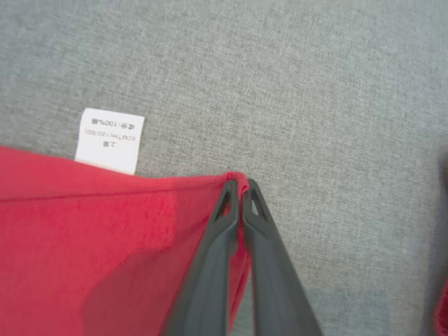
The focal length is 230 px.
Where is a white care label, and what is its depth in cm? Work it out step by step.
Position in the image: (110, 140)
Endpoints: (78, 135), (139, 146)
Size in pixels = √((139 - 78)² + (146 - 135)²) = 62 px
True size ≈ 2.6 cm
Distance from the camera = focal length · true size / size in pixels = 230 · 2.6 / 62 = 9.6 cm
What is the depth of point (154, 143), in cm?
10.5
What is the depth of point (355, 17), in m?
0.14
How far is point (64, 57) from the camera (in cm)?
10.3
